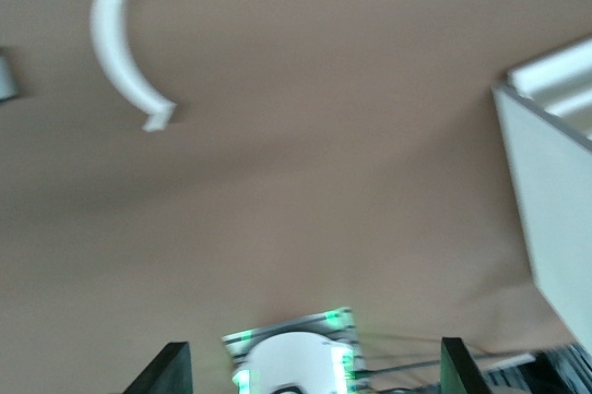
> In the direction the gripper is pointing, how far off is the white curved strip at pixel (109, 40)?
245 mm
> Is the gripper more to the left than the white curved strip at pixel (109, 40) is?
Nope
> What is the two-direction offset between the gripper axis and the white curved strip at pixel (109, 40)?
211 mm left, 179 mm up
